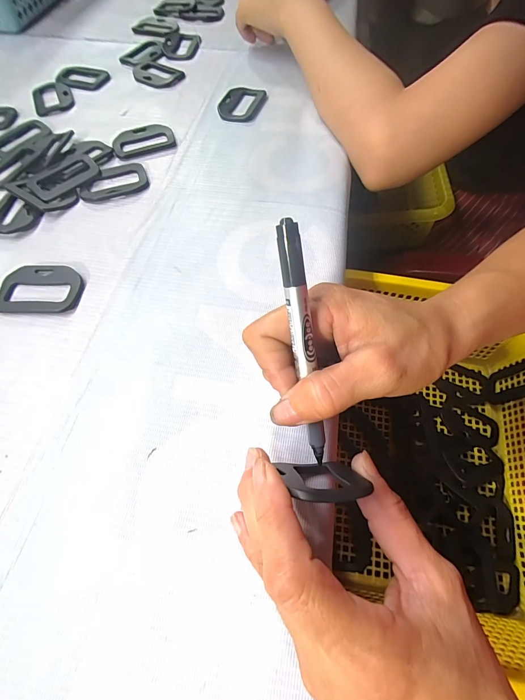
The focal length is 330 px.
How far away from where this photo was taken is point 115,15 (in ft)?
1.578

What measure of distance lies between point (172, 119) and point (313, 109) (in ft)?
0.491

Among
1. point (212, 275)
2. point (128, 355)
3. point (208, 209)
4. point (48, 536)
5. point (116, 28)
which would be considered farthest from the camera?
point (116, 28)

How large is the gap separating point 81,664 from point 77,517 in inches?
2.45

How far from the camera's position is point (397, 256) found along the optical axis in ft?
1.629

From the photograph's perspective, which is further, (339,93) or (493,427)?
(493,427)

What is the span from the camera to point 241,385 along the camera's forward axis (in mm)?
215

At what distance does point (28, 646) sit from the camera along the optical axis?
0.509 feet

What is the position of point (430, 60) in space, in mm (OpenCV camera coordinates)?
(938, -1615, 1870)

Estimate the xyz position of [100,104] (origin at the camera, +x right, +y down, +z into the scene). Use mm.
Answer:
(-182, -276, 376)

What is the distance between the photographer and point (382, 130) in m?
0.290

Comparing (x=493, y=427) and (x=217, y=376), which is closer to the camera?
(x=217, y=376)

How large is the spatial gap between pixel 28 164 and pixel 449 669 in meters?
0.459

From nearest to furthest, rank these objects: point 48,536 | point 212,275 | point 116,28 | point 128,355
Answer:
point 48,536
point 128,355
point 212,275
point 116,28

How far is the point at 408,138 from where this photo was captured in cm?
28.5

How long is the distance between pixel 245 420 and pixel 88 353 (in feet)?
0.386

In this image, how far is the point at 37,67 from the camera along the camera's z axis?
1.355 feet

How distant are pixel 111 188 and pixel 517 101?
0.362 metres

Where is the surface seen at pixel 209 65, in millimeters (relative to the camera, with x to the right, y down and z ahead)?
(-65, -350, 412)

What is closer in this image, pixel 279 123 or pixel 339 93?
pixel 339 93

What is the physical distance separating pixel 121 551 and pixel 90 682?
0.164 ft

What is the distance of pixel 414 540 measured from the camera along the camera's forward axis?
138mm

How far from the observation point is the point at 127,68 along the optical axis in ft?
1.346
